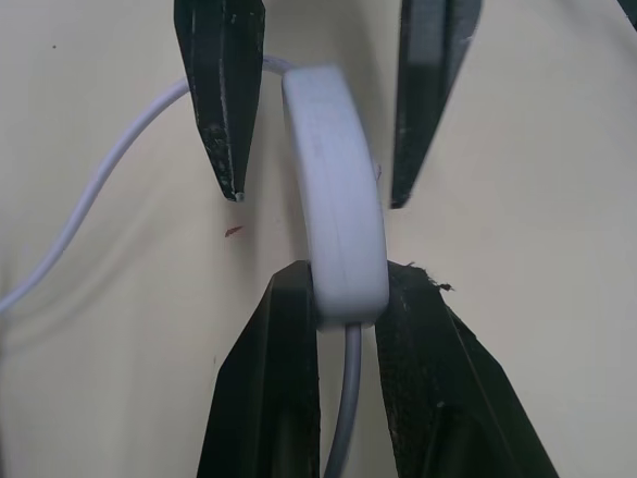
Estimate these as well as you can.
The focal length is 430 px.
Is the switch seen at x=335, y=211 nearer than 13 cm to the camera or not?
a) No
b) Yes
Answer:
b
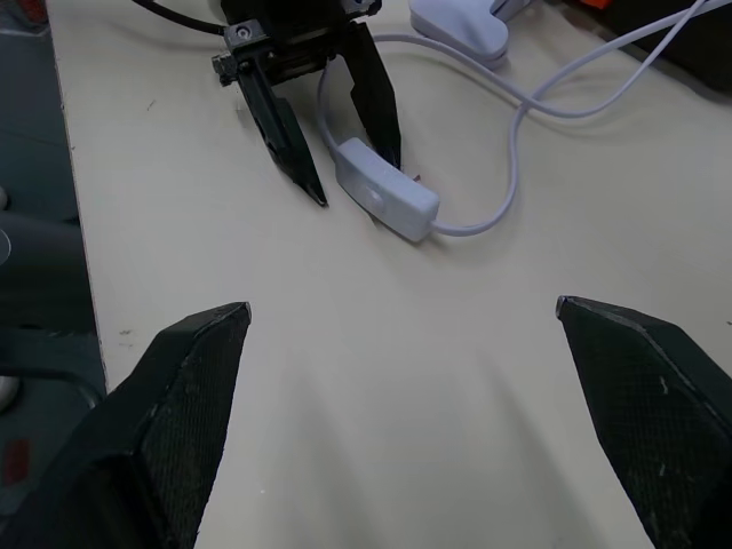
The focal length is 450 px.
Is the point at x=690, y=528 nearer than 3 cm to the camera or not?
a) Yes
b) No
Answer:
b
